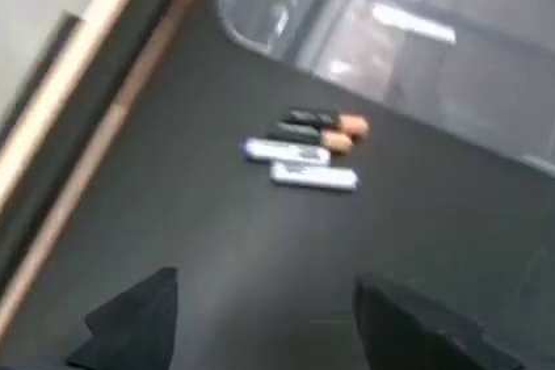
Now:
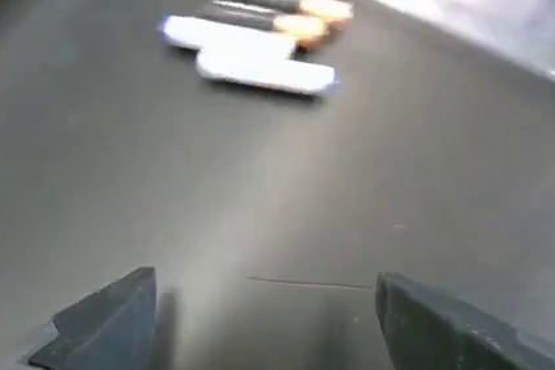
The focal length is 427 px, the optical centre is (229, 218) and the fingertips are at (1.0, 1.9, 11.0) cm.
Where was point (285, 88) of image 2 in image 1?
[328, 187]
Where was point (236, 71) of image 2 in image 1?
[294, 175]
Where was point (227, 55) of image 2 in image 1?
[288, 164]
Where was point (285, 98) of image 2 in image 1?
[327, 193]
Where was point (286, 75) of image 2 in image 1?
[325, 175]
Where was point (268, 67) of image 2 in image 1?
[313, 170]
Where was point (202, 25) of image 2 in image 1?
[272, 143]
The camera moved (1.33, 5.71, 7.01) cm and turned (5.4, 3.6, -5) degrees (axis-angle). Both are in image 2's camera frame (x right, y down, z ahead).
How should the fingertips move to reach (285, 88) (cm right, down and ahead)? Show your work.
Match in image 1: (328, 187)
Lens distortion: small
Without the rotation = (328, 187) rotated by (-5.4, -3.6, 5) degrees = (301, 235)
Disparity in y = 235 − 88 = 147 px
Pixels from centre = 235 − 218 = 17 px
Depth = (focal length × move down − pixels from centre × move ahead) ÷ disparity = (427 × 5.71 − 17 × 7.01) ÷ 147 = (2438.17 − 119.17) ÷ 147 = 2319 ÷ 147 = 15.8 cm
Right of the camera = (x − centre x) × depth ÷ focal length = (285 − 229) × 15.8 ÷ 427 = 2.1 cm
Down from the camera = (y − centre y) × depth ÷ focal length = (88 − 218) × 15.8 ÷ 427 = -4.8 cm
Offset = (right, down, depth) − fingertips = (2.1, -4.8, 15.8) − (1.0, 1.9, 11.0) = (1.1, -6.7, 4.8) cm
Between the fingers? no
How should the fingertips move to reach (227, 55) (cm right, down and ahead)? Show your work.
Match in image 1: (288, 164)
Lens distortion: small
Without the rotation = (288, 164) rotated by (-5.4, -3.6, 5) degrees = (263, 209)
Disparity in y = 209 − 55 = 154 px
Pixels from centre = 209 − 218 = -9 px
Depth = (focal length × move down − pixels from centre × move ahead) ÷ disparity = (427 × 5.71 − (-9) × 7.01) ÷ 154 = (2438.17 − (-63.09)) ÷ 154 = 2501.26 ÷ 154 = 16.2 cm
Right of the camera = (x − centre x) × depth ÷ focal length = (227 − 229) × 16.2 ÷ 427 = -0.1 cm
Down from the camera = (y − centre y) × depth ÷ focal length = (55 − 218) × 16.2 ÷ 427 = -6.2 cm
Offset = (right, down, depth) − fingertips = (-0.1, -6.2, 16.2) − (1.0, 1.9, 11.0) = (-1.1, -8.1, 5.2) cm
Between the fingers? no
